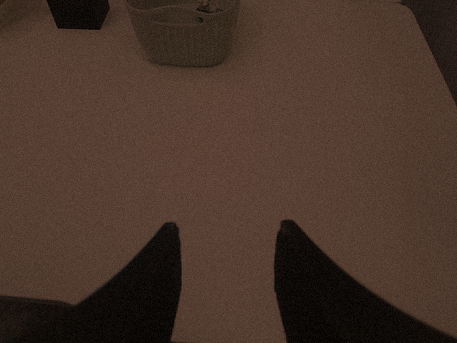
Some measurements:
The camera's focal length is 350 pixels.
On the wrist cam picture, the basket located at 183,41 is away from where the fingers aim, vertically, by 19 millimetres up.
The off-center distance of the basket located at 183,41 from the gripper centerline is 51 millimetres left.
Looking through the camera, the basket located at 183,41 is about 482 millimetres away.
